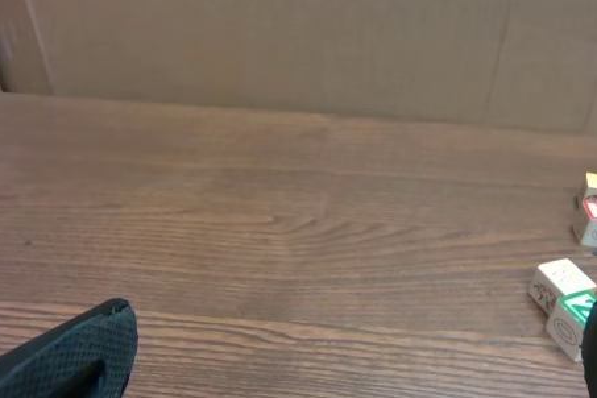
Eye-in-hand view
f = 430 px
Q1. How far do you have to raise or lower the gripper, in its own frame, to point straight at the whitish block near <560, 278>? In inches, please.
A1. The gripper should go 5.3 inches down.

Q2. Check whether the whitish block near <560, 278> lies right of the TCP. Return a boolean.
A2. true

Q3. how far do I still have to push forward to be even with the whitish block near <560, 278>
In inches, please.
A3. Around 6.9 inches forward.

